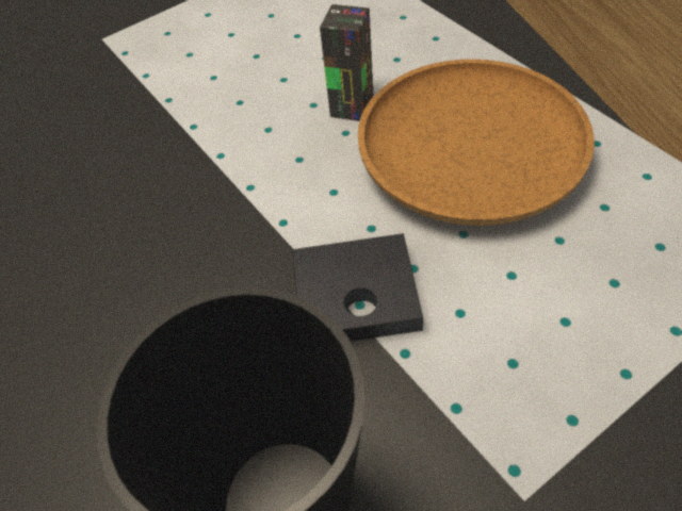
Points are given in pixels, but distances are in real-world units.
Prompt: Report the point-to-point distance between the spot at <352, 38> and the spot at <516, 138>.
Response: 11.9 cm

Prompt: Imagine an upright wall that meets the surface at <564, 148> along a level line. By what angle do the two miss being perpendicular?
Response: 25 degrees

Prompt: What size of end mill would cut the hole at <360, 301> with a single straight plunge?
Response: 1.7 cm

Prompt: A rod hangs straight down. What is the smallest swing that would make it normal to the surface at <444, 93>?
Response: 23 degrees

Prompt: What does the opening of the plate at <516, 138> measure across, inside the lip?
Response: 13.1 cm

